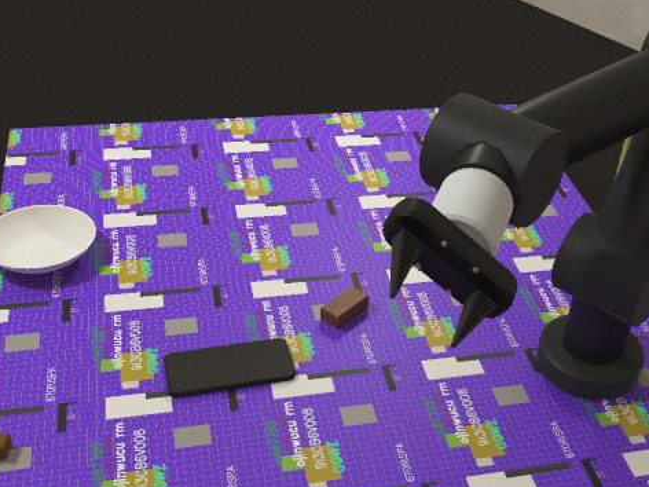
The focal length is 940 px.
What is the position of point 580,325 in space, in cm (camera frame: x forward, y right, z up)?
(108.3, 30.2, -9.6)

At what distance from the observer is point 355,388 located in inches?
43.71

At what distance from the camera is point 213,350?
3.765 feet

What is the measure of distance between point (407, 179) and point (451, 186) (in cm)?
68.6

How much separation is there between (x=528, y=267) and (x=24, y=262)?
0.69 meters

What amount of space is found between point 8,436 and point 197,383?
0.21 m

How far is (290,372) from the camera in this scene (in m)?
1.12

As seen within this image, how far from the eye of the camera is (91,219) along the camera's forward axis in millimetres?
1318

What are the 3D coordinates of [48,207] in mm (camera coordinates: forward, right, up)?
(1342, -380, 50)

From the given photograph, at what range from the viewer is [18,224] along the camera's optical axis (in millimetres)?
1330

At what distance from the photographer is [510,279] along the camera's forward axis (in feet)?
2.52

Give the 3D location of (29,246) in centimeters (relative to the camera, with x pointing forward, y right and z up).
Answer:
(131.3, -39.8, -0.6)

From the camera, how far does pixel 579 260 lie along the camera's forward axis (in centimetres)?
103.5

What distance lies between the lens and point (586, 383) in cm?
108.5

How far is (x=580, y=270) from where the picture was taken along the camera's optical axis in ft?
3.40
